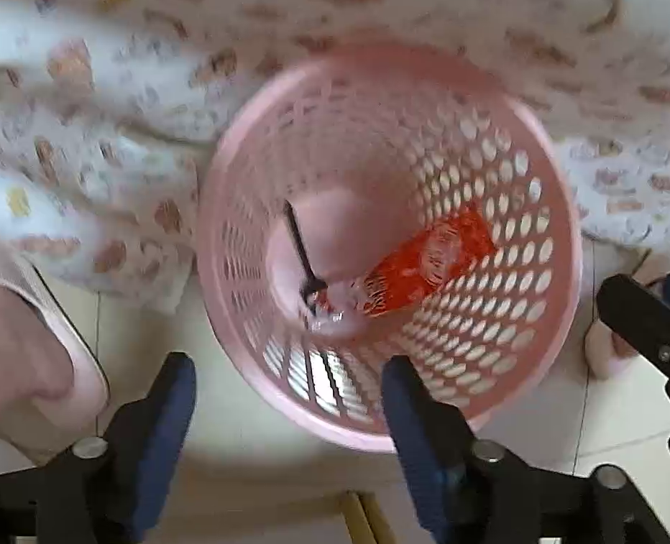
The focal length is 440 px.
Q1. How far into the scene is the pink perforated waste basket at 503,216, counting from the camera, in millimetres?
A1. 330 millimetres

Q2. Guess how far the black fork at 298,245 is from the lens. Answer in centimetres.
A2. 44.2 centimetres

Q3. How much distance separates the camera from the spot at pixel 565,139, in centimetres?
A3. 34.1 centimetres

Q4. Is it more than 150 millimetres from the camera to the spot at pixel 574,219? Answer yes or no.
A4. yes

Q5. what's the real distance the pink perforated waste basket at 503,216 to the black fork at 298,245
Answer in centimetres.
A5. 20.5 centimetres

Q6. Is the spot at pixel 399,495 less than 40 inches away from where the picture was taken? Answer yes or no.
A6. yes

